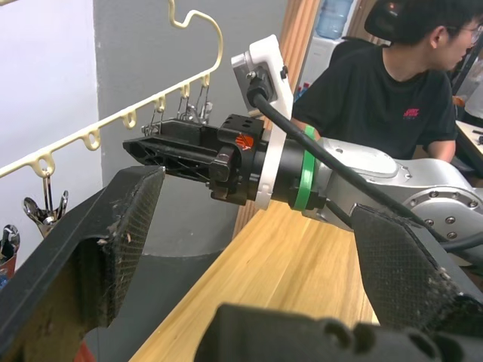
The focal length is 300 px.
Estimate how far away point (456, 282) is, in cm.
6.3
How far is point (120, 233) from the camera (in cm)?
6.4
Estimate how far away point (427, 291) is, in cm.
6.8
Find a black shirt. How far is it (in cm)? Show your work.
Location: (356, 105)
Endpoints: (315, 80), (454, 122)
Span in the image = sqrt((454 - 315)^2 + (122 - 80)^2) = 145 px
True span ≈ 46.6 cm
Depth = focal length * true span / span in the image = 300 * 46.6 / 145 = 96.4 cm
